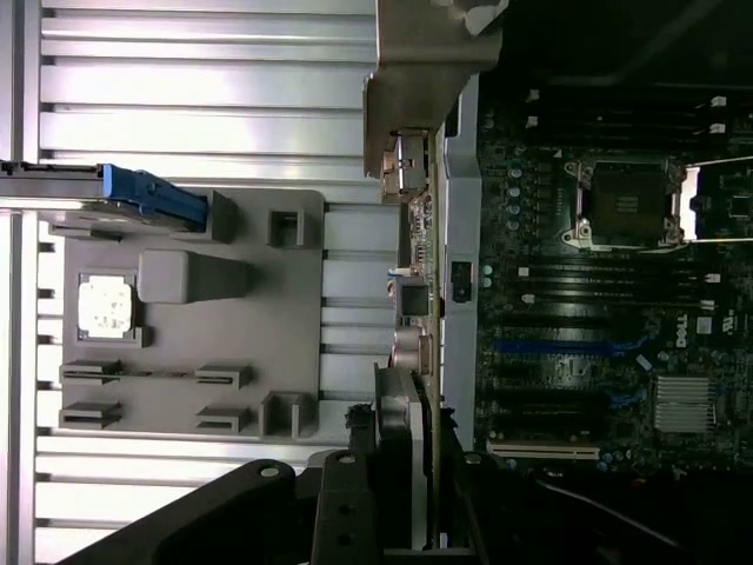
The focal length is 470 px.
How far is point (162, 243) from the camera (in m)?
0.39
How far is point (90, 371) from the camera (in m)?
0.37
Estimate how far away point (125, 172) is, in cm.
23.5
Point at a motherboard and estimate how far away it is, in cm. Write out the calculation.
Position in the image: (615, 361)
Edge pixels: (613, 469), (617, 89)
Span in the image = sqrt((617 - 613)^2 + (469 - 89)^2) = 380 px
Actual span ≈ 30.6 cm
Depth = focal length * actual span / span in the image = 470 * 30.6 / 380 = 37.8 cm
